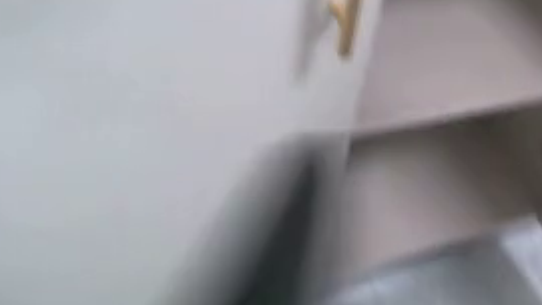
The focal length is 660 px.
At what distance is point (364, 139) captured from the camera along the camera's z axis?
0.96 meters

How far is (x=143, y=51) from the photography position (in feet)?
1.59

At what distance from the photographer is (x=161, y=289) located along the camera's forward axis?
0.74 m

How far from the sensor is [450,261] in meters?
1.00

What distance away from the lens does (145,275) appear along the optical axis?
2.326 ft

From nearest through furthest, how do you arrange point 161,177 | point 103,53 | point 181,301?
point 103,53
point 161,177
point 181,301

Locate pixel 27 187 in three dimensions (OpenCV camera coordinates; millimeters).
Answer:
(-183, 28, 554)

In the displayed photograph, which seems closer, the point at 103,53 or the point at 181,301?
the point at 103,53

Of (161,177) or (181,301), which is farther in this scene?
(181,301)

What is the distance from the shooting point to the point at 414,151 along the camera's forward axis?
961mm

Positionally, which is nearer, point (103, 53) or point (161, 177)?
point (103, 53)

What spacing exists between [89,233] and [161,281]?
0.434ft

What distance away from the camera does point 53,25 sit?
1.470 ft

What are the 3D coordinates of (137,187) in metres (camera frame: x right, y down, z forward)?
(-0.110, 0.031, 0.596)

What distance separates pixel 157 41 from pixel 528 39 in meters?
0.50

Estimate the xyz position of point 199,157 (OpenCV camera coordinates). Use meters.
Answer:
(-0.058, 0.005, 0.590)

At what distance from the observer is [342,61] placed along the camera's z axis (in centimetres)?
55.3

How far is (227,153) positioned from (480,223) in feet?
1.55

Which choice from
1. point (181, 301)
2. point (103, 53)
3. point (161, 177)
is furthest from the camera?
point (181, 301)

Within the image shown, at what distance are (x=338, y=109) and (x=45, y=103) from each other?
0.784 ft

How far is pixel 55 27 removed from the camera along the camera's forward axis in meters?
0.45

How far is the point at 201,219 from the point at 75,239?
0.11 meters

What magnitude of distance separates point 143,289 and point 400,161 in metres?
0.41
